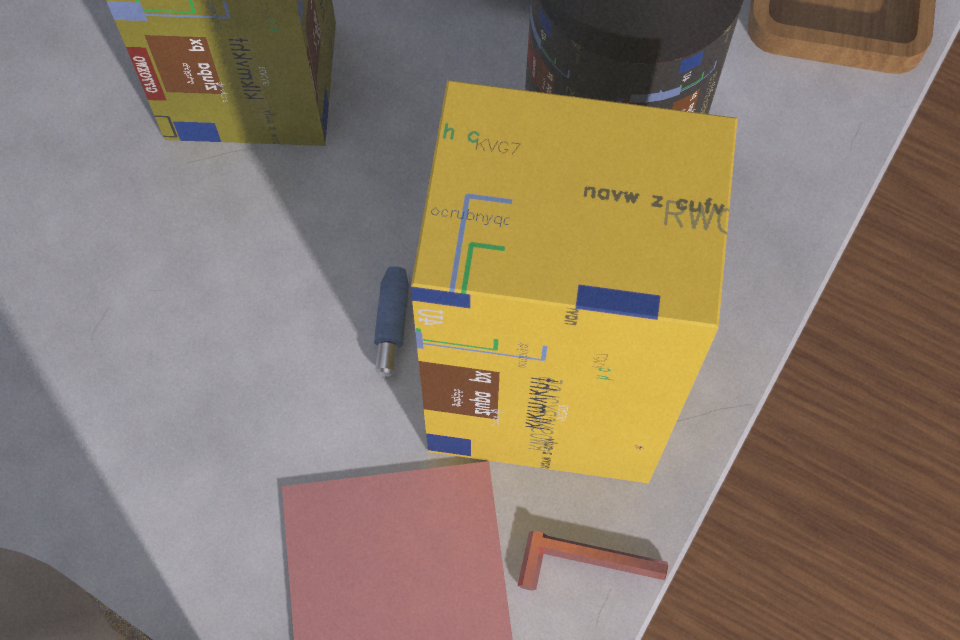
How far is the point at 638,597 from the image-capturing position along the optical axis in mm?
581

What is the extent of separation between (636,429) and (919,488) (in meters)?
1.034

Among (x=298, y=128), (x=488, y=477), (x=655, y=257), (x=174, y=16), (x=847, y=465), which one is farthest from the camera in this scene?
(x=847, y=465)

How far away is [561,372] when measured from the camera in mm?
485

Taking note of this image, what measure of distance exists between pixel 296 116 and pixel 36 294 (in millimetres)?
137

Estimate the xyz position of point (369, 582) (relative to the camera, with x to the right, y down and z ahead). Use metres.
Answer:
(-0.045, 0.106, 0.580)

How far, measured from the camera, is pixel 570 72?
0.520m

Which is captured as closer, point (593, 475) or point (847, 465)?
point (593, 475)

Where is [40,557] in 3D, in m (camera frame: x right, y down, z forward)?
(-0.179, 0.097, 0.585)

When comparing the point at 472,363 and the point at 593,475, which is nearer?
the point at 472,363

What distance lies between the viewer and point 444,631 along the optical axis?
1.880 ft

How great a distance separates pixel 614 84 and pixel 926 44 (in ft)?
0.712

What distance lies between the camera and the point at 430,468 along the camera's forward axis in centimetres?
59.7

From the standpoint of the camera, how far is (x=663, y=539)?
589mm

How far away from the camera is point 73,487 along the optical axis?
1.955 feet

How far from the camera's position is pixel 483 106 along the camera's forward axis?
454 mm

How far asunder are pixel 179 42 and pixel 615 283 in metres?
0.238
